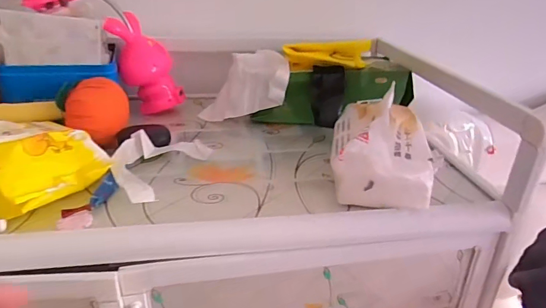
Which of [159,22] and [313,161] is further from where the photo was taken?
[159,22]

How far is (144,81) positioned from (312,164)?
0.267 metres

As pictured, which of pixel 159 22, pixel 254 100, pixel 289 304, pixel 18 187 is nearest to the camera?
pixel 18 187

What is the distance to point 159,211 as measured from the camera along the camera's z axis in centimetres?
38.0

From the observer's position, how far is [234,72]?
22.10 inches

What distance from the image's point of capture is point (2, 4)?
492mm

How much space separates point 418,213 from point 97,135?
1.162ft

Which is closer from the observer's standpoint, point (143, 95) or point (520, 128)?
point (520, 128)

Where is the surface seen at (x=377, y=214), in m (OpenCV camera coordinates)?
(0.100, 0.058, 0.382)

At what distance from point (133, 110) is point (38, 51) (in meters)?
0.144

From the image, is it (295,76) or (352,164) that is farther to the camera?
(295,76)

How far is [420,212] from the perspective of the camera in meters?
0.382

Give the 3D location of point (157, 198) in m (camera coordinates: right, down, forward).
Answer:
(-0.114, 0.044, 0.395)

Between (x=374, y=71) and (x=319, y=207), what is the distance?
0.821ft

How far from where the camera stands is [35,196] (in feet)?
1.126

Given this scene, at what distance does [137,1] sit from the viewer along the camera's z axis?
157.6 cm

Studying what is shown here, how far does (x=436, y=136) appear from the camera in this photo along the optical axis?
27.02 inches

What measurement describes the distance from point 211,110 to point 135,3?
1.191 meters

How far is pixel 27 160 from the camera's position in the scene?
1.193 ft

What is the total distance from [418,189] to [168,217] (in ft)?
0.769

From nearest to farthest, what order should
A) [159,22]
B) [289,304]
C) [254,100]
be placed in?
1. [289,304]
2. [254,100]
3. [159,22]

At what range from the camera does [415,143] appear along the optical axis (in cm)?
41.1

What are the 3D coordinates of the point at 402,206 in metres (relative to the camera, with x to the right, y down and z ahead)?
(0.123, 0.050, 0.379)
